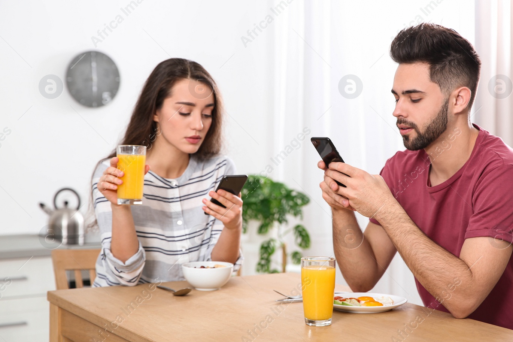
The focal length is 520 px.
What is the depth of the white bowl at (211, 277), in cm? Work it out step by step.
Opposite edges: (182, 269), (232, 269)
Physical size across the line of sight ≈ 13.9 cm
Size in the image = 232 - 182 = 50 px
Distance from the camera = focal length · physical size / size in the image = 520 · 13.9 / 50 = 144.6 cm
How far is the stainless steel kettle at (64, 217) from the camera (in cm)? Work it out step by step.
Opposite edges: (65, 187), (64, 244)
Physical size across the line of sight ≈ 29.4 cm
Size in the image = √((65 - 64)² + (244 - 187)²) = 57 px
Distance from the camera = focal length · physical size / size in the image = 520 · 29.4 / 57 = 268.2 cm
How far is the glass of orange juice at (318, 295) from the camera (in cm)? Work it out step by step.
Opposite edges: (318, 256), (318, 326)
Physical size across the line of sight ≈ 14.4 cm
Size in the image = 326 - 256 = 70 px
Distance from the camera = focal length · physical size / size in the image = 520 · 14.4 / 70 = 107.0 cm
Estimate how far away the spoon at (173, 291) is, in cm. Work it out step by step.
Opposite edges: (156, 286), (191, 289)
Physical size across the line of sight ≈ 9.4 cm
Size in the image = √((191 - 156)² + (289 - 286)²) = 35 px
Distance from the camera = focal length · physical size / size in the image = 520 · 9.4 / 35 = 139.7 cm
